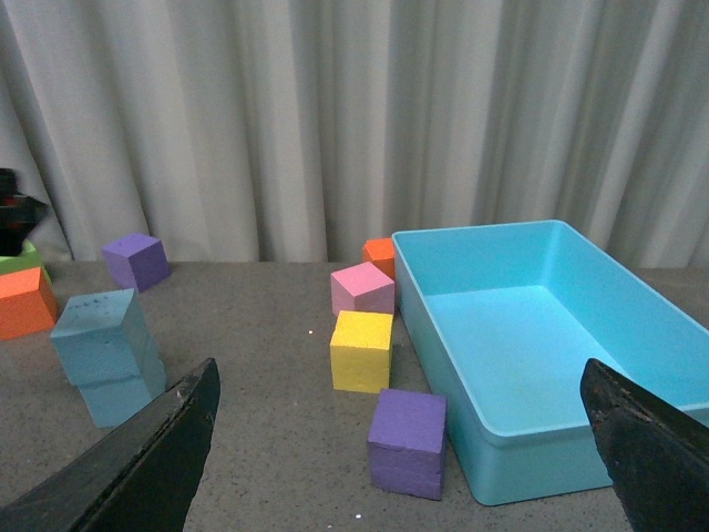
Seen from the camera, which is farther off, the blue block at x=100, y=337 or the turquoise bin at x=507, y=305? The turquoise bin.
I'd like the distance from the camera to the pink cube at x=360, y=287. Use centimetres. Around 52.9 cm.
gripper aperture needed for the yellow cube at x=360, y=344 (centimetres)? Around 6.1 cm.
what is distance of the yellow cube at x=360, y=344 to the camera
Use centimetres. Around 43.1 cm.
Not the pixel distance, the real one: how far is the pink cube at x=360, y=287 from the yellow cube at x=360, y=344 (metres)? Around 0.111 m.
